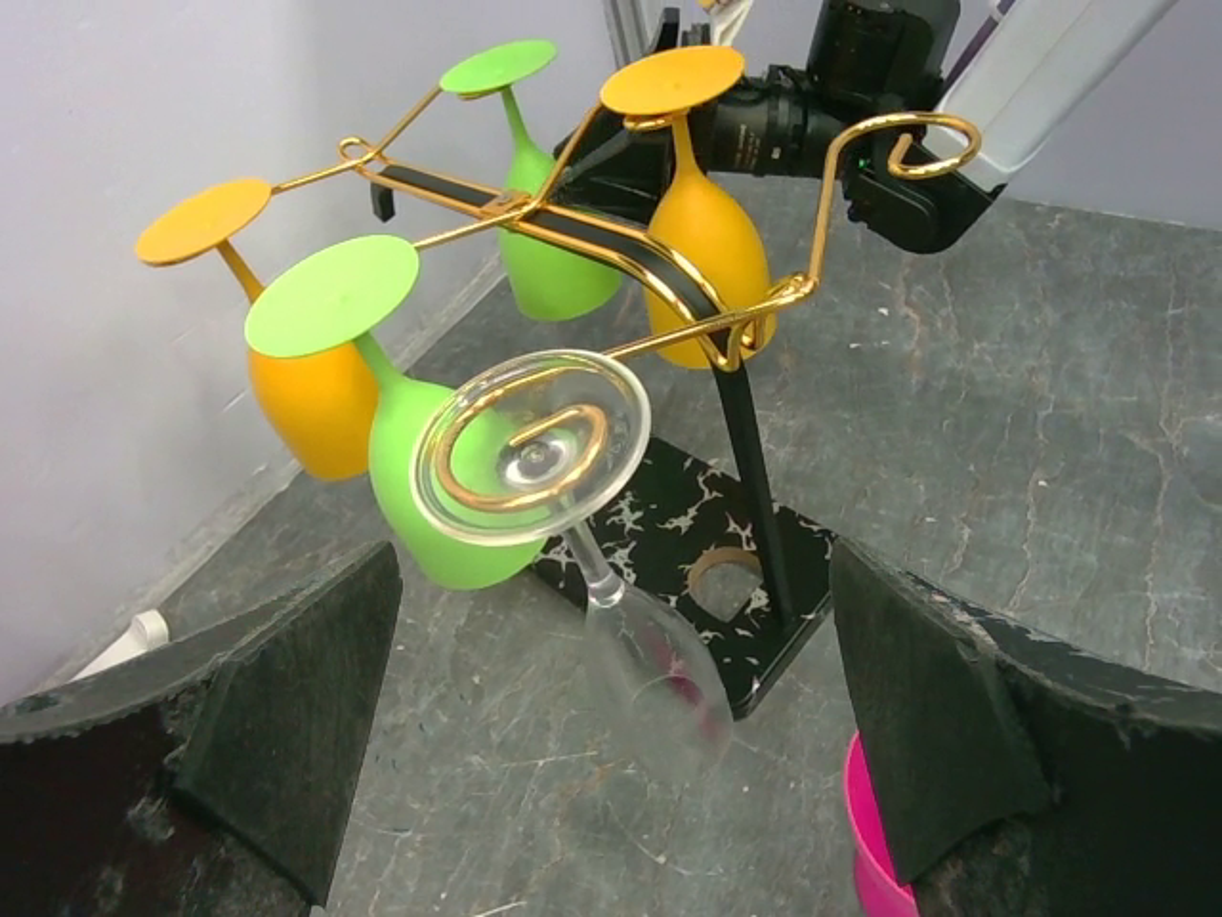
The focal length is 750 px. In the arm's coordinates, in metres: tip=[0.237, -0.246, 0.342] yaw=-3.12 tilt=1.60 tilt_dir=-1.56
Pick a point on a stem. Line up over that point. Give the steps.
Stem: pixel (604, 587)
Spot straight below the gripper: (768, 893)
Gap right in the image ≈ -0.028 m
Gap up in the image ≈ 0.053 m
Image right, in the arm's axes = (cos(yaw), sin(yaw)) = (cos(-3.12), sin(-3.12)) = (-1.000, -0.022)
Image up, in the arm's axes = (-sin(yaw), cos(yaw)) = (0.022, -1.000)
Move = gap right × image right + gap up × image up = -0.028 × (-1.000, -0.022) + 0.053 × (0.022, -1.000) = (0.029, -0.052) m
Goal = tip + move = (0.237, -0.246) + (0.029, -0.052) = (0.266, -0.298) m
Length of the move = √(0.029² + (-0.052)²) = 0.060 m
Lined up already (within 0.02 m)? 0.060 ≥ 0.02, so no
